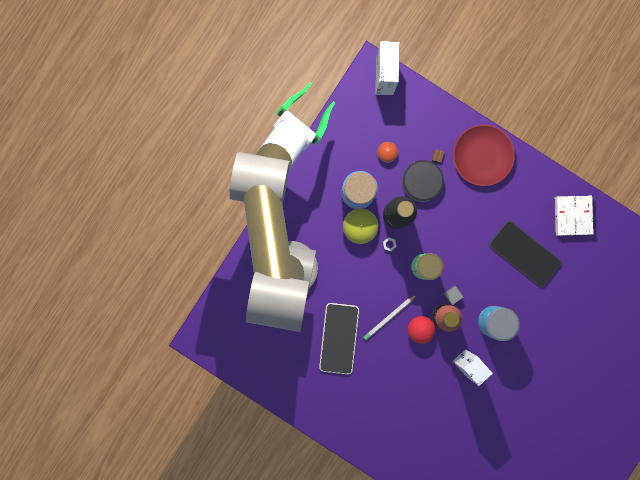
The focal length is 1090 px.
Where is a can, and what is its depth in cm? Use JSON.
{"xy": [499, 323], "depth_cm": 215.3}
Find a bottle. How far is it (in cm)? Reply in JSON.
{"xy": [400, 212], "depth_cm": 204.9}
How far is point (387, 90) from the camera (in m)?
2.227
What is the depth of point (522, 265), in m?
2.269
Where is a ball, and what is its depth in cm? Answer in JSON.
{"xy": [387, 152], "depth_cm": 224.1}
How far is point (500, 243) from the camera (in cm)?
227.1
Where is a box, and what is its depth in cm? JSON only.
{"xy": [472, 367], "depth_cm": 209.4}
